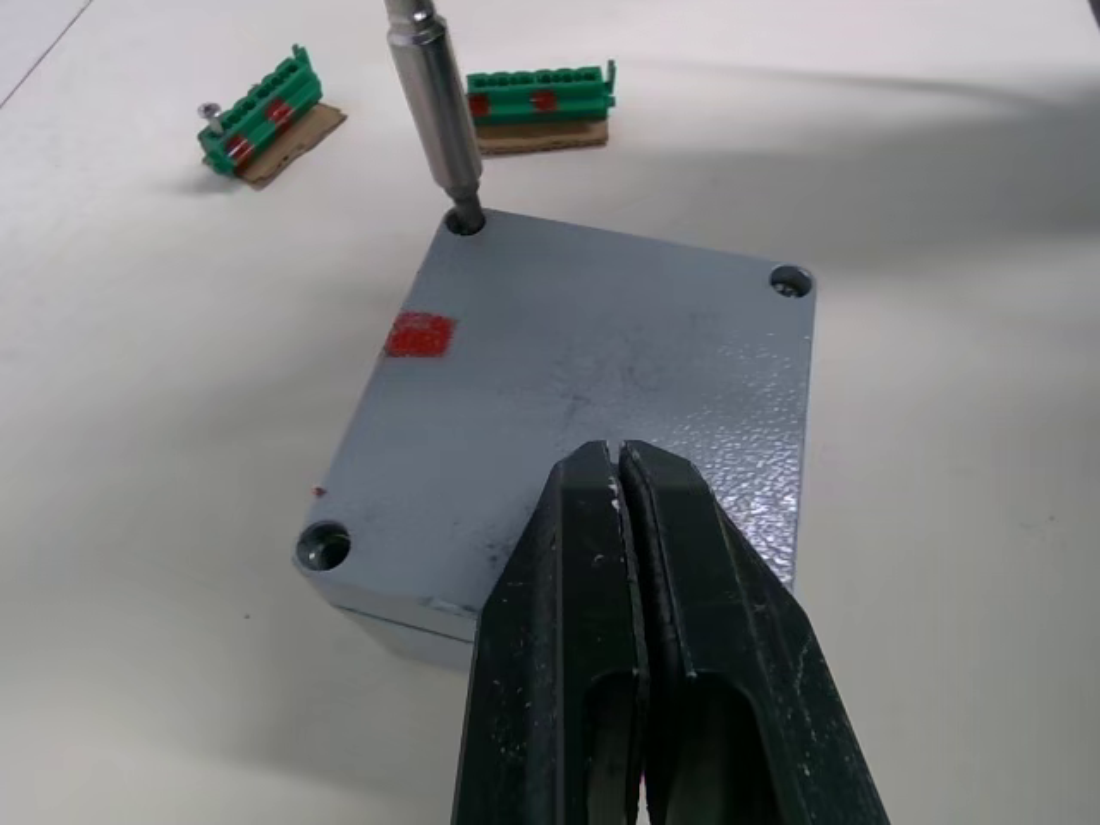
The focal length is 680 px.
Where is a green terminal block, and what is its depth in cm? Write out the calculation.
Location: (543, 95)
Endpoints: (540, 70), (543, 121)
Span in pixels = √((543 − 540)² + (121 − 70)²) = 51 px
Physical span ≈ 1.5 cm
Depth = focal length × physical span / span in pixels = 680 × 1.5 / 51 = 20.0 cm
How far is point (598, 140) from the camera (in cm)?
21.4
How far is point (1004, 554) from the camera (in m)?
0.146
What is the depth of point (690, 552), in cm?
6.8
